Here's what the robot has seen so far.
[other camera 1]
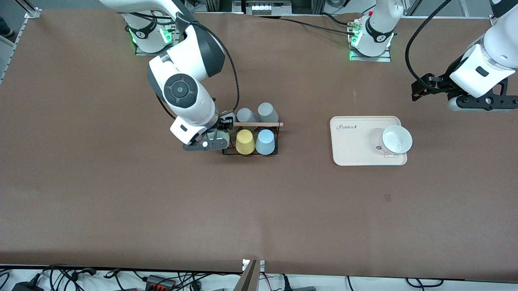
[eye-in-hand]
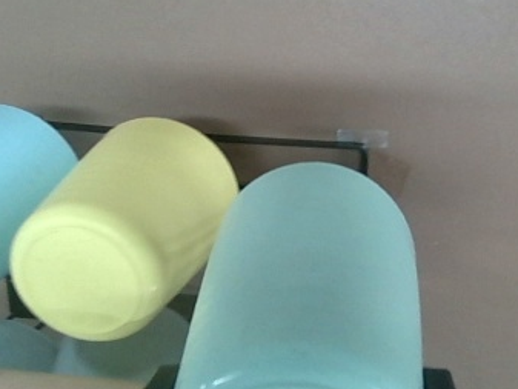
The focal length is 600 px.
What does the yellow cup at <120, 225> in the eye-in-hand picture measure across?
0.061 meters
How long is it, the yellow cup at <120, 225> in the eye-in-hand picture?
0.102 meters
